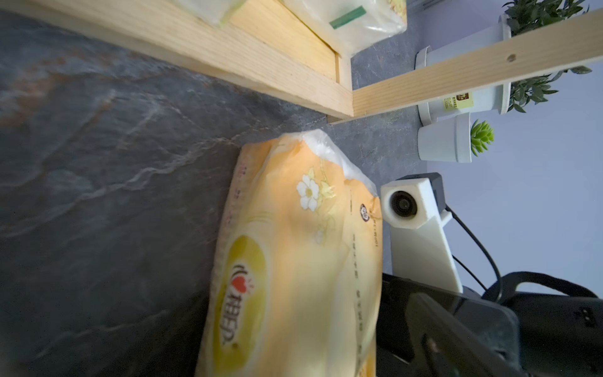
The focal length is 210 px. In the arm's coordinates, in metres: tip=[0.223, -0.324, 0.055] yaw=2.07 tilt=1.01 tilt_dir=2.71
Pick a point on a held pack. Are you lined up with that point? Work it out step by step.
Held pack: pixel (293, 244)
Going straight down, the gripper lands at: (249, 284)
Offset right in the picture: about -0.011 m (measured parallel to the ground, though from here the point appears right of the landing spot)
Offset up in the picture: about 0.028 m
Picture right, in the arm's axes = (cos(yaw), sin(yaw)) = (cos(2.07), sin(2.07)) = (-0.479, 0.878)
Picture up, in the arm's axes = (-sin(yaw), cos(yaw)) = (-0.878, -0.479)
Move = offset right * picture right + offset up * picture up = -0.011 * (-0.479, 0.878) + 0.028 * (-0.878, -0.479) = (-0.019, -0.023) m
New position = tip + move = (0.223, -0.324) + (-0.019, -0.023) = (0.204, -0.347) m
Distance to move = sqrt((-0.019)^2 + (-0.023)^2) = 0.030 m
Lined up (within 0.02 m)? 0.030 >= 0.02, so no
